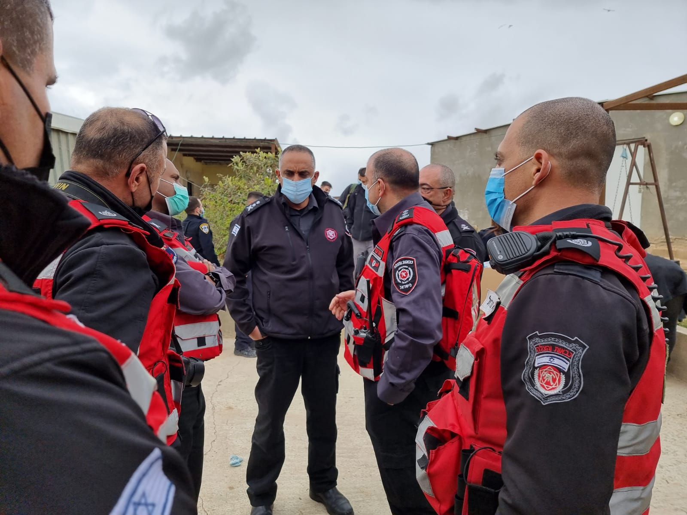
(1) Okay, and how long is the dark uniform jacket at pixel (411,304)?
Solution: 0.57 meters
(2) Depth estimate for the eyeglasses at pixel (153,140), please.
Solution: 1.30 meters
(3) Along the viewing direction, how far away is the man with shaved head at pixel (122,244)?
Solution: 1.09 meters
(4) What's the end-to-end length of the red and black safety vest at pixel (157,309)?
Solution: 0.54 meters
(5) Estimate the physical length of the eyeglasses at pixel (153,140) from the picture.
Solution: 0.16 meters
